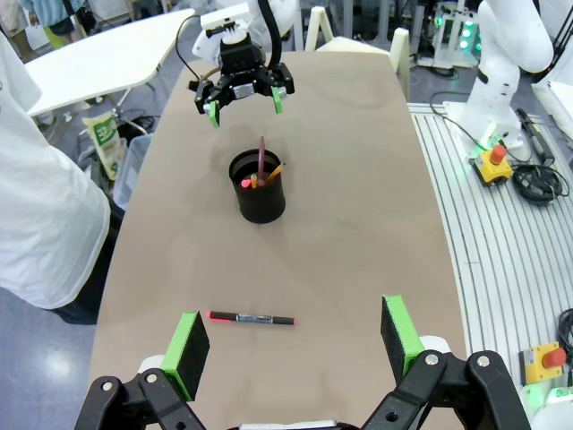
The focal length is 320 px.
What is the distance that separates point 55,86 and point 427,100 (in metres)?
2.280

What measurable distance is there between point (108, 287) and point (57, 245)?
184mm

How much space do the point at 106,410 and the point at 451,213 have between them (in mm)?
769

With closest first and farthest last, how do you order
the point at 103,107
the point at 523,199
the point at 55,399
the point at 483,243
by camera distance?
the point at 483,243, the point at 523,199, the point at 55,399, the point at 103,107

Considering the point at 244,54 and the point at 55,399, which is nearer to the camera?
the point at 244,54

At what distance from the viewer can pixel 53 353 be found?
1.332 meters

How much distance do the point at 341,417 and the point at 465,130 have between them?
2.607 ft

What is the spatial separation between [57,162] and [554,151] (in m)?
1.375

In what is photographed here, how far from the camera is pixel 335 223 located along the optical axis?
1.814 ft

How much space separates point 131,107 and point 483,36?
2.502 metres

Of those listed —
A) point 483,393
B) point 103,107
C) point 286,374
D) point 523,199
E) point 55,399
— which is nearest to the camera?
point 483,393

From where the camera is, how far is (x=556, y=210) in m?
0.680

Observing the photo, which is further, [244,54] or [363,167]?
[363,167]

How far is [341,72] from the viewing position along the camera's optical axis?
793 mm

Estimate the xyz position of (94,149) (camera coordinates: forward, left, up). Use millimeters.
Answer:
(1827, 1285, 483)

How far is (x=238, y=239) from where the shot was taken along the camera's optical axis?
54.8cm

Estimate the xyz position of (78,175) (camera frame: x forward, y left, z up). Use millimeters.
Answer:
(626, 484, 109)

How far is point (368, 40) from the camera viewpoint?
2322 mm

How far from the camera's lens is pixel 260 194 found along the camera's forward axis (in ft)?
1.608

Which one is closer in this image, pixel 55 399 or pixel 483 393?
pixel 483 393

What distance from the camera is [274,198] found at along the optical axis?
1.701ft

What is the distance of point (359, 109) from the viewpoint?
0.706m

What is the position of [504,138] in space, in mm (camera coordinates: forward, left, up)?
(761, -608, 239)
